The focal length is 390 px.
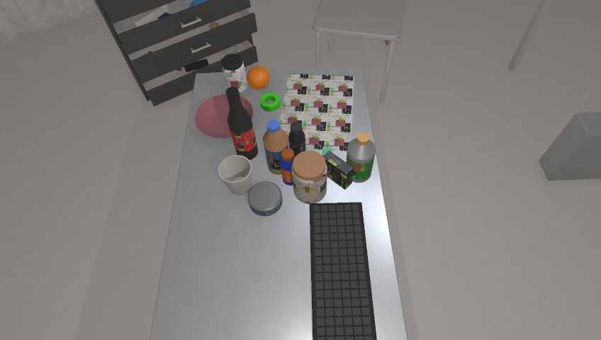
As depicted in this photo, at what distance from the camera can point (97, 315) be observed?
1.675 meters

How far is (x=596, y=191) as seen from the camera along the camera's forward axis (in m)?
1.911

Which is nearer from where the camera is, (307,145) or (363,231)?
(363,231)

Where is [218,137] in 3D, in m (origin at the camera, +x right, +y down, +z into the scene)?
(-0.229, -0.092, 1.104)

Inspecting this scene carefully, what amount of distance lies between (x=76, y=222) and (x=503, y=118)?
2.309 meters

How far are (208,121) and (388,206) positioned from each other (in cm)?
107.6

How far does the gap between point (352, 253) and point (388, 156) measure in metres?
1.258

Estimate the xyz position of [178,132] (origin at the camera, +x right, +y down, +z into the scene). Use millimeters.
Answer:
(-692, -215, 2231)

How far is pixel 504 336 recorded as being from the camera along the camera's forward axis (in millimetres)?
1566

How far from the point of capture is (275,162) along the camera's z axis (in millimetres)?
1001

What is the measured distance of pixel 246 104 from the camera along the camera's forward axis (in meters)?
1.162

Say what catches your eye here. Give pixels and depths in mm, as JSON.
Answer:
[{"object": "bottle", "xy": [241, 125], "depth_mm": 962}, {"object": "cup", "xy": [236, 173], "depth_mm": 1031}, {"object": "jar", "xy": [309, 176], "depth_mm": 893}]

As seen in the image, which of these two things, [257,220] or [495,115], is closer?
[257,220]

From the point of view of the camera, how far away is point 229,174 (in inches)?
40.05

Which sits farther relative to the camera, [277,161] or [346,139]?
[346,139]

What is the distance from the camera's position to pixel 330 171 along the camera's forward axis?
1003 mm

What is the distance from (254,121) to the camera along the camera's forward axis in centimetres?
115.6

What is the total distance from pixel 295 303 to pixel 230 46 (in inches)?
75.42
